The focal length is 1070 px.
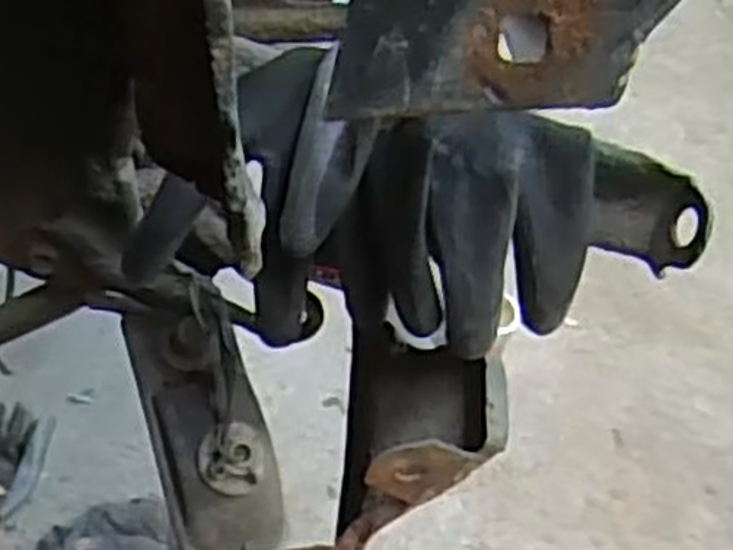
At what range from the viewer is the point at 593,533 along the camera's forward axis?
1.152m

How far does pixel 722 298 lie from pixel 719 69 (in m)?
0.782

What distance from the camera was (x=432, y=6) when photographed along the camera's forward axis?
0.725 feet

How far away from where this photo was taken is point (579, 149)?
0.348 metres

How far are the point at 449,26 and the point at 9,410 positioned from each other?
1080mm

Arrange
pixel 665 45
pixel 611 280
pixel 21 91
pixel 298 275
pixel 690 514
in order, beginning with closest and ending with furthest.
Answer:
pixel 298 275 → pixel 21 91 → pixel 690 514 → pixel 611 280 → pixel 665 45

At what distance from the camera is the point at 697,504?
1.190m

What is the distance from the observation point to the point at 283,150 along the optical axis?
36.9 cm

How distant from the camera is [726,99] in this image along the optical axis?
6.566ft

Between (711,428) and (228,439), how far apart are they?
2.995ft

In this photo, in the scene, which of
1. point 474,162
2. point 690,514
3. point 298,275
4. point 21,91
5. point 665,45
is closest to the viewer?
point 474,162

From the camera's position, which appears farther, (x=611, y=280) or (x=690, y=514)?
(x=611, y=280)

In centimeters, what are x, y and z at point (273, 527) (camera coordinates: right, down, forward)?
(-4.8, 13.1, 55.5)

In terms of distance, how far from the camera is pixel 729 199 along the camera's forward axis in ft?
5.879

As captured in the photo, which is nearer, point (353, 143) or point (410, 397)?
point (353, 143)

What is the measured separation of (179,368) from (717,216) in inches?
53.60

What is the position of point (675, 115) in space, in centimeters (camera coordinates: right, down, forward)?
(56.9, -29.3, 199.9)

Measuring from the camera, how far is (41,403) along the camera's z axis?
124.3 cm

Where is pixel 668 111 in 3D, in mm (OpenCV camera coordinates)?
(560, -304, 2012)

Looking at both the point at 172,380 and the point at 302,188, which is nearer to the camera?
the point at 302,188

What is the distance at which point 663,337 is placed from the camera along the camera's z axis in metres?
1.447

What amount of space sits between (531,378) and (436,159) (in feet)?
3.456

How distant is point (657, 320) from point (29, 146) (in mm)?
1148
